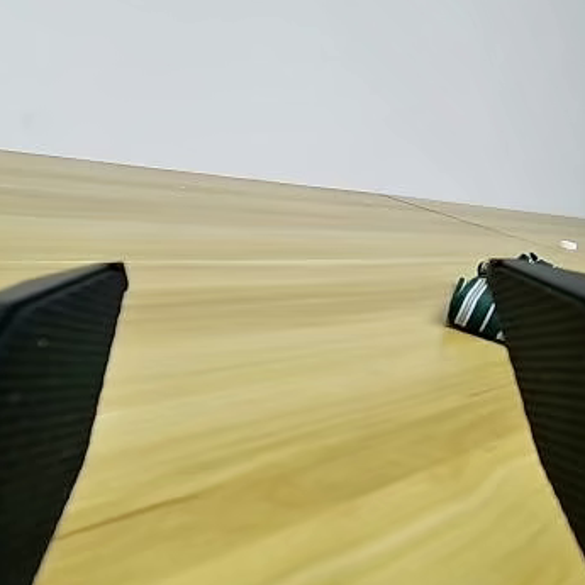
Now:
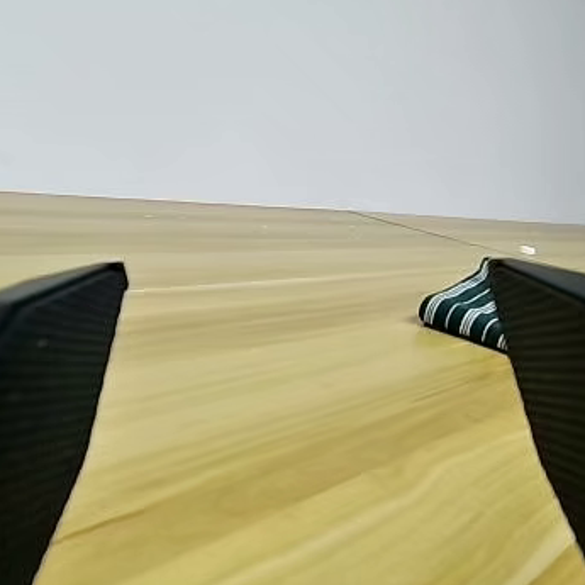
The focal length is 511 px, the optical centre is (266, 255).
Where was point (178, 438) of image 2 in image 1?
[227, 417]
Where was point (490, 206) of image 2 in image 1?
[527, 199]
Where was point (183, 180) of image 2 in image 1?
[217, 153]
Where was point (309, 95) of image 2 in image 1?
[351, 72]
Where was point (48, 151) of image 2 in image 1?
[84, 115]
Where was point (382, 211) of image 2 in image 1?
[415, 197]
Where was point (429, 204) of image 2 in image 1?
[464, 193]
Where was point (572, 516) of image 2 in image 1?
on the gripper
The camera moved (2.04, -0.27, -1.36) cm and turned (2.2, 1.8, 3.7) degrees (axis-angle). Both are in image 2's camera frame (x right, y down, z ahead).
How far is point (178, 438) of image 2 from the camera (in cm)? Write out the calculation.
Match in image 1: (227, 417)
Lens distortion: small
Without the rotation = (227, 417) rotated by (-2.2, -1.8, -3.7) degrees = (222, 442)
Disparity in x = 222 − 178 = 44 px
Pixels from centre = 222 − 266 = -44 px
Depth = (focal length × move right − pixels from centre × move ahead) / disparity = (511 × 2.04 − (-44) × (-1.36)) / 44 = (1042.44 − 59.84) / 44 = 982.6 / 44 = 22.3 cm
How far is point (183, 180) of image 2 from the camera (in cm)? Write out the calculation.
Match in image 1: (217, 153)
Lens distortion: small
Without the rotation = (217, 153) rotated by (-2.2, -1.8, -3.7) degrees = (195, 177)
Disparity in x = 195 − 183 = 12 px
Pixels from centre = 195 − 266 = -71 px
Depth = (focal length × move right − pixels from centre × move ahead) / disparity = (511 × 2.04 − (-71) × (-1.36)) / 12 = (1042.44 − 96.56) / 12 = 945.88 / 12 = 78.8 cm
